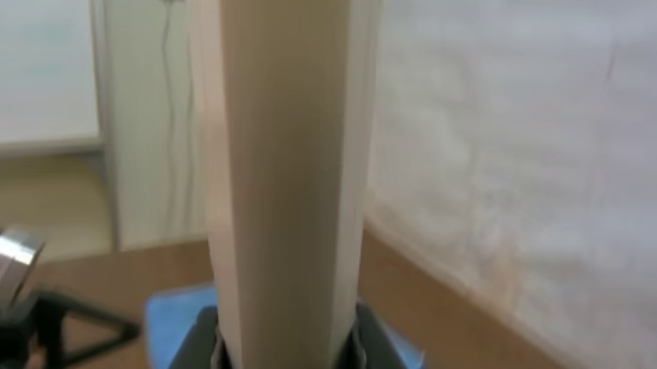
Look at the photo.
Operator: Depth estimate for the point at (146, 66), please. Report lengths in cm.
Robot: 153.2
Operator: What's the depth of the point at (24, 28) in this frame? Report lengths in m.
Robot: 1.213
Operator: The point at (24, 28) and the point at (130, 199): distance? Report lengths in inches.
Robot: 26.0
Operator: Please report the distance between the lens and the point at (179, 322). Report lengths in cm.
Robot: 64.2
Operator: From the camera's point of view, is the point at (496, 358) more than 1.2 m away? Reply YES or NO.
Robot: NO
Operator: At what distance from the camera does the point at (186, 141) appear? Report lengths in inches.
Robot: 67.4
